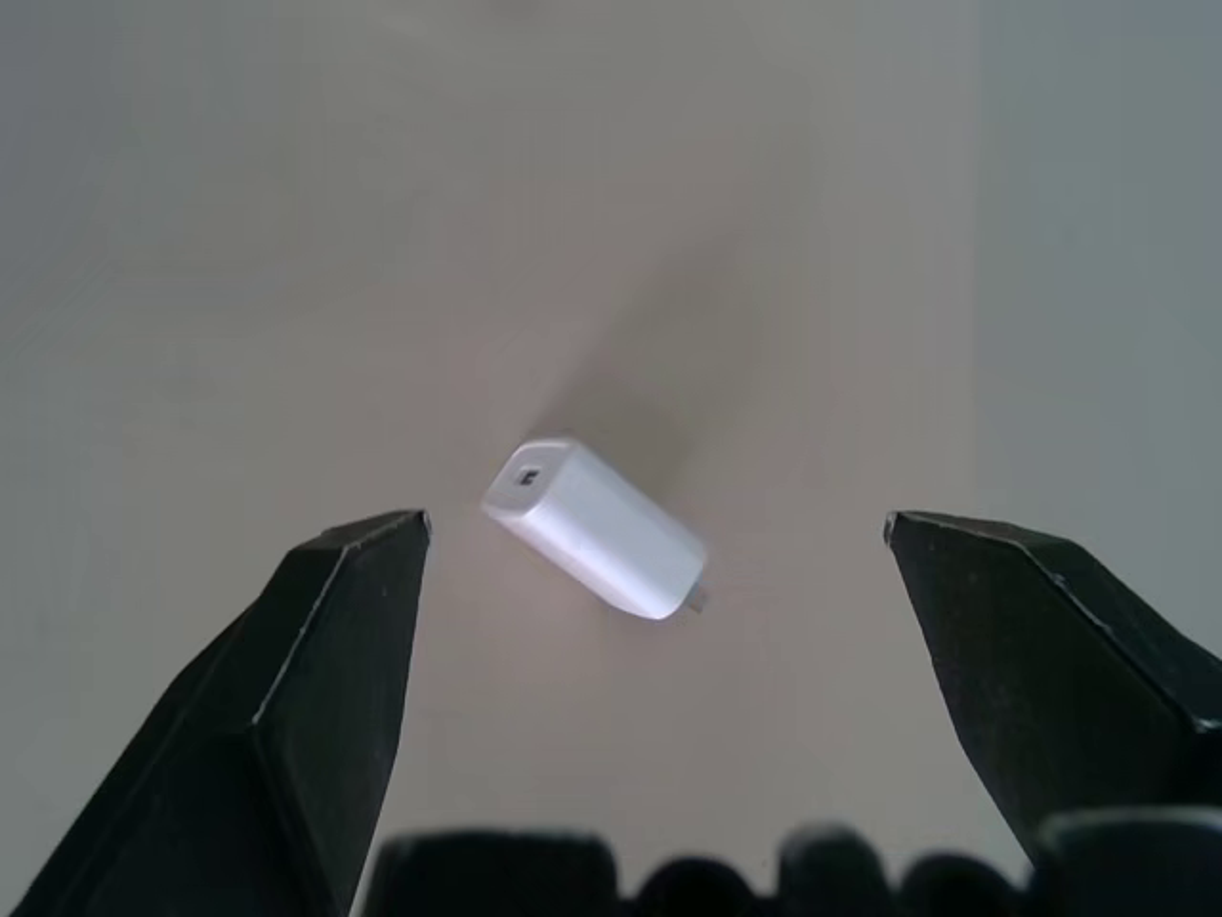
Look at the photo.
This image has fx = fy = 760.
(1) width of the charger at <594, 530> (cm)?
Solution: approximately 3.2 cm
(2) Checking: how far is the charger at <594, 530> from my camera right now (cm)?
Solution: approximately 20.9 cm
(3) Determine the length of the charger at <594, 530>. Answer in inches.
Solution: approximately 2.7 in
